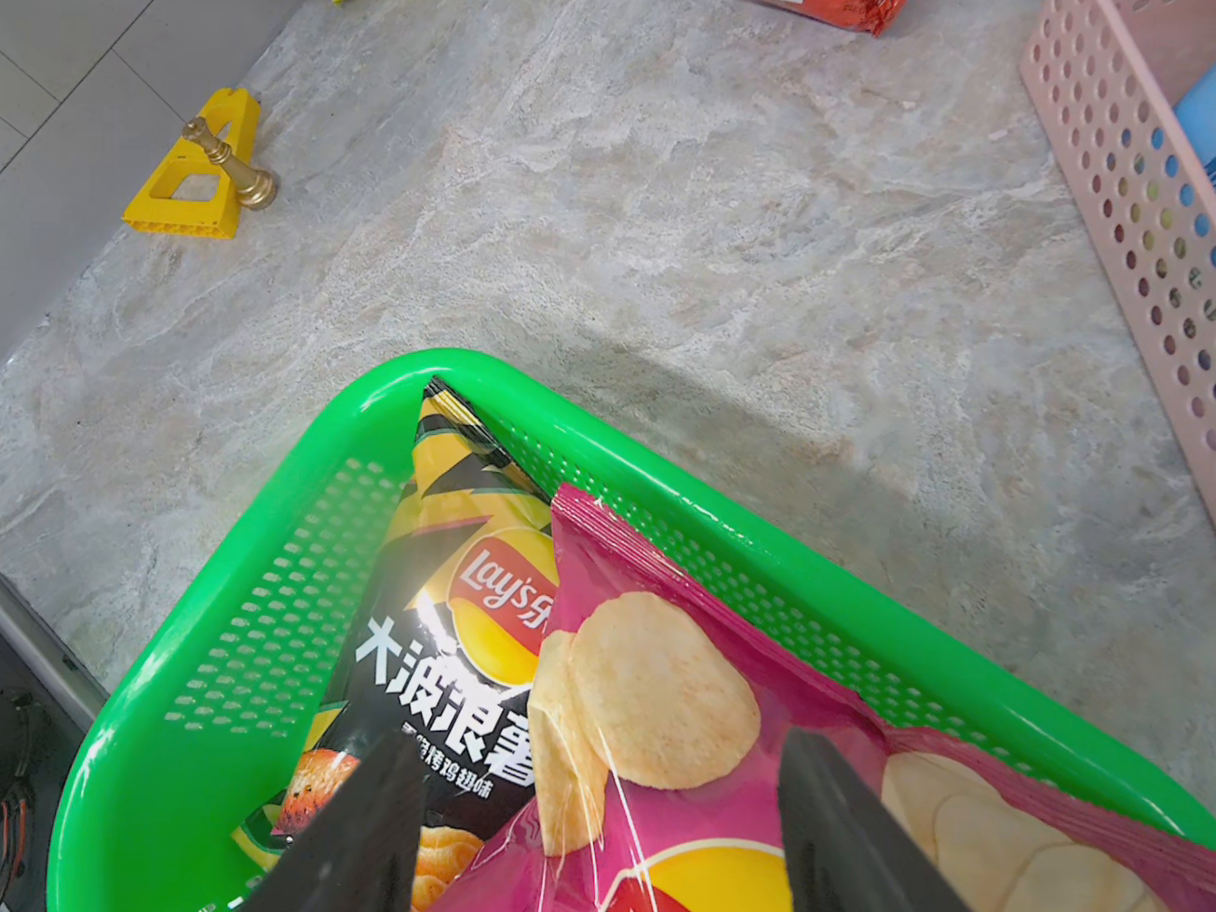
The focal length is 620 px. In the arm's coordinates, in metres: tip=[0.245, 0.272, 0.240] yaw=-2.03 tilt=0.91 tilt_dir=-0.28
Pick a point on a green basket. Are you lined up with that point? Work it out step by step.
Green basket: at (195, 738)
Spot straight below the gripper: (677, 736)
Error right in the image ≈ -0.225 m
Error up in the image ≈ -0.005 m
Image right, in the arm's axes = (cos(yaw), sin(yaw)) = (cos(-2.03), sin(-2.03)) = (-0.443, -0.896)
Image up, in the arm's axes = (-sin(yaw), cos(yaw)) = (0.896, -0.443)
Move = error right × image right + error up × image up = -0.225 × (-0.443, -0.896) + (-0.005) × (0.896, -0.443) = (0.095, 0.204) m
Target = tip + move = (0.245, 0.272) + (0.095, 0.204) = (0.340, 0.476) m
Distance to move = √(0.095² + 0.204²) = 0.225 m
Lined up (within 0.02 m)? 0.225 ≥ 0.02, so no
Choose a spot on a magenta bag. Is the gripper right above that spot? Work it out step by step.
Magenta bag: at (679, 863)
Spot straight below the gripper: (677, 736)
Error right in the image ≈ 0.000 m
Error up in the image ≈ -0.027 m
Image right, in the arm's axes = (cos(yaw), sin(yaw)) = (cos(-2.03), sin(-2.03)) = (-0.443, -0.896)
Image up, in the arm's axes = (-sin(yaw), cos(yaw)) = (0.896, -0.443)
Move = error right × image right + error up × image up = 0.000 × (-0.443, -0.896) + (-0.027) × (0.896, -0.443) = (-0.024, 0.012) m
Target = tip + move = (0.245, 0.272) + (-0.024, 0.012) = (0.221, 0.284) m
Distance to move = √((-0.024)² + 0.012²) = 0.027 m
Lined up (within 0.02 m)? 0.027 ≥ 0.02, so no
